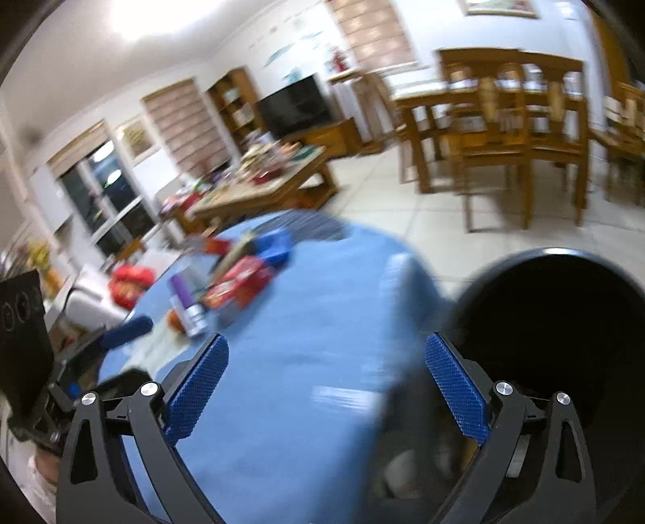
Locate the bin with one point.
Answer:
[564, 331]

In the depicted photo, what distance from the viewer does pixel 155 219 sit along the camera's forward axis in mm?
3138

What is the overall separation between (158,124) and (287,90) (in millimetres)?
2130

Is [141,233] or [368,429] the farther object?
[141,233]

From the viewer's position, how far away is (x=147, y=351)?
33.4cm

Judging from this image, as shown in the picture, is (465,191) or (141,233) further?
(141,233)

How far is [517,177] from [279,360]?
211.2 centimetres

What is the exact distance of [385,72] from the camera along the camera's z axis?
7.897 feet

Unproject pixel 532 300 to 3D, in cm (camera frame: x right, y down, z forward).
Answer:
(22.9, 3.2, 20.1)

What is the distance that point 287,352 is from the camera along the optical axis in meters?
0.238

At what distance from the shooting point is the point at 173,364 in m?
0.289

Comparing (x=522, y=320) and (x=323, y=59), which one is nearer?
(x=522, y=320)

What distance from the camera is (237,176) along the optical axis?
2258 mm

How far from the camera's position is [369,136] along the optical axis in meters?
2.993

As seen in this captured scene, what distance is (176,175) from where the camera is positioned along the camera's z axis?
10.722 feet

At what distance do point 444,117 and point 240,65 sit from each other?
3430mm

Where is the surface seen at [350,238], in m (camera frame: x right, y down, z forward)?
(0.037, -0.044, 0.335)
